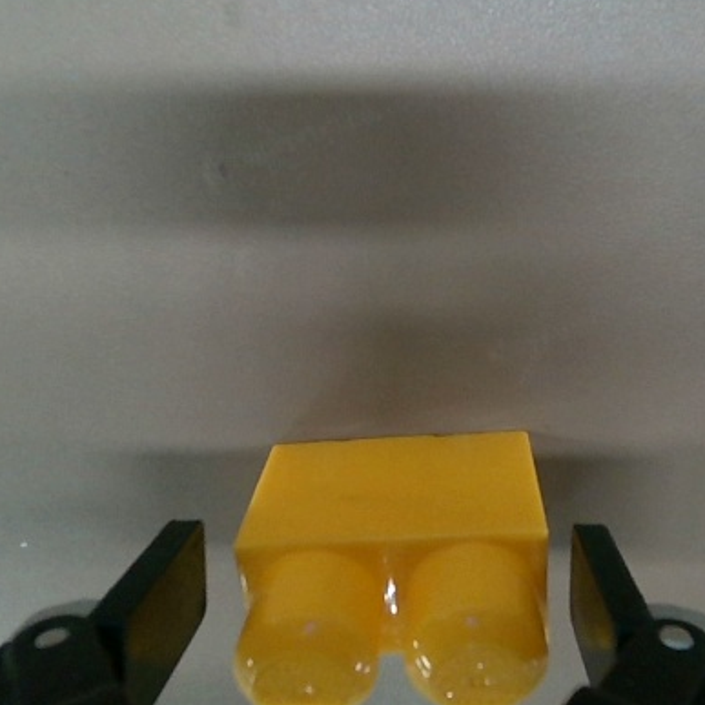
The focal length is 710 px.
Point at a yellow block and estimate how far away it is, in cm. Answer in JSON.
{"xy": [378, 545], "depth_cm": 13.8}
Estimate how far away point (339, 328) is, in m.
0.16
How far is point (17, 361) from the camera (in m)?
0.16
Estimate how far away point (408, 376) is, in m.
0.17
